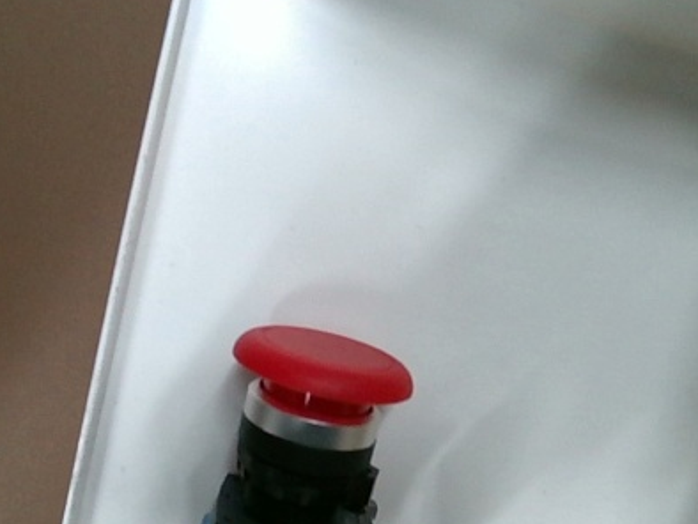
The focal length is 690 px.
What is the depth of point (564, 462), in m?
0.166
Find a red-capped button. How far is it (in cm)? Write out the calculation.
Pixel: (321, 374)
Edges: (236, 356), (410, 395)
Apparent size = √((410 - 236)² + (395 - 356)²) = 178 px
Real size ≈ 3.7 cm
Distance = focal length · real size / apparent size = 690 · 3.7 / 178 = 14.3 cm
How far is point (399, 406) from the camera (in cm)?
16.6
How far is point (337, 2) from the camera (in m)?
0.148
